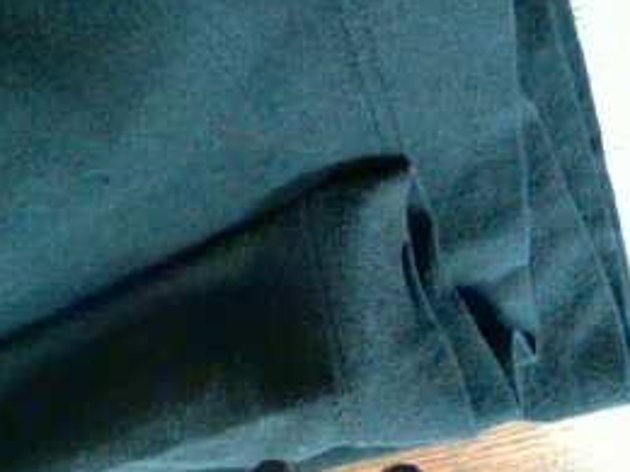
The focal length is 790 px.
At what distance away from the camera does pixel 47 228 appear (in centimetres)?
15.0

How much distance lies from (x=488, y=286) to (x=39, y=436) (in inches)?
3.97

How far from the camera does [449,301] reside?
15.1 cm

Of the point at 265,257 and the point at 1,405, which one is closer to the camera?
the point at 265,257

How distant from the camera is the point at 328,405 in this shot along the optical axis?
0.15m

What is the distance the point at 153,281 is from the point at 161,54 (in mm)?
55

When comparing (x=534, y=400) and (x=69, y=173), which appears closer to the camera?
(x=69, y=173)

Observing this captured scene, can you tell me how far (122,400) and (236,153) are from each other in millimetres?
61

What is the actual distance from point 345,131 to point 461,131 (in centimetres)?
2.0

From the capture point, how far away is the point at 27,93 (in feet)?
0.43

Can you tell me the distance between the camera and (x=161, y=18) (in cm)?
12.0

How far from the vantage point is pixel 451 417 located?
15.7 centimetres

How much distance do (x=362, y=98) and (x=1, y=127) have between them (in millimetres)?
62

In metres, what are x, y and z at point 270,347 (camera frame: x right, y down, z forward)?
(-0.009, 0.022, 0.154)

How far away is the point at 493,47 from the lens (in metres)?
0.12

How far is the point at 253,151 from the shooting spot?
140mm

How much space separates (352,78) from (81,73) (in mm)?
44

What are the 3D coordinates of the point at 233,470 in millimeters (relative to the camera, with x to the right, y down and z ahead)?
(-19, 57, 192)

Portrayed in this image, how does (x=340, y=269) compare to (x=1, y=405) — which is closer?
(x=340, y=269)

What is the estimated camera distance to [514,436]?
0.679 ft

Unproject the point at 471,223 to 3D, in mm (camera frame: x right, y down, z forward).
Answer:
(29, -2, 144)
